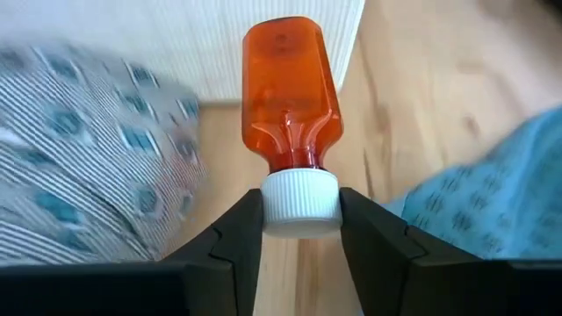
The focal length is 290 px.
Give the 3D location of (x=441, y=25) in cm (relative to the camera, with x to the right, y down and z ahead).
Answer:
(17.8, -14.6, 31.3)

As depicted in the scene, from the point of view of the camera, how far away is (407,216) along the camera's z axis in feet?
0.514

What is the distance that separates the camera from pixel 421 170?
195mm

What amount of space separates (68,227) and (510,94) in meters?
0.312

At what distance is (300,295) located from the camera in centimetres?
15.3

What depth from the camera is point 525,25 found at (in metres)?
0.302

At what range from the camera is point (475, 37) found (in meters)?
0.294

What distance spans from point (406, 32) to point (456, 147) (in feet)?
0.535

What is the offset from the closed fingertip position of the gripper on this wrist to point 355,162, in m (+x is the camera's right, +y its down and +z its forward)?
(0.043, -0.015, 0.093)

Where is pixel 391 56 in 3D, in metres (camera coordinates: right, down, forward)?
(0.109, -0.099, 0.279)

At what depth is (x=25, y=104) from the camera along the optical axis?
4.23 inches

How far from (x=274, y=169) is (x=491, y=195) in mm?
122

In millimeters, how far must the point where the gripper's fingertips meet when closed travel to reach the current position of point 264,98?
46

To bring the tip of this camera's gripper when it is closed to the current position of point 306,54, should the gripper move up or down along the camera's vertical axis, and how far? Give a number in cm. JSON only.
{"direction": "up", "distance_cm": 6.3}

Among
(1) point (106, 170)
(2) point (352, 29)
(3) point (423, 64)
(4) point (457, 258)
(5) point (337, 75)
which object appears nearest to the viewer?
(4) point (457, 258)

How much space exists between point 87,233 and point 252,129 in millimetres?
74

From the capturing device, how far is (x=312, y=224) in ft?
0.319

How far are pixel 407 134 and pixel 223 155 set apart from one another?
5.48 inches

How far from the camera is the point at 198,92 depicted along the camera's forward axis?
0.746 ft

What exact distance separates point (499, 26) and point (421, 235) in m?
0.348

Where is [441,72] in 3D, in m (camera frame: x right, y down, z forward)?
(0.148, -0.078, 0.260)

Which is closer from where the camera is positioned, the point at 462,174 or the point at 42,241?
the point at 42,241

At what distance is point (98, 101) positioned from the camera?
12.8cm

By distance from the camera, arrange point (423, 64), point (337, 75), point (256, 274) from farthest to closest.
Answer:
point (423, 64), point (337, 75), point (256, 274)

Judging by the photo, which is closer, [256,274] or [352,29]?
[256,274]

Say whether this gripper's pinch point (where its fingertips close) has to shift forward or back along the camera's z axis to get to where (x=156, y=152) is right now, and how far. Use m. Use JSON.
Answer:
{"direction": "forward", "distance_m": 0.031}
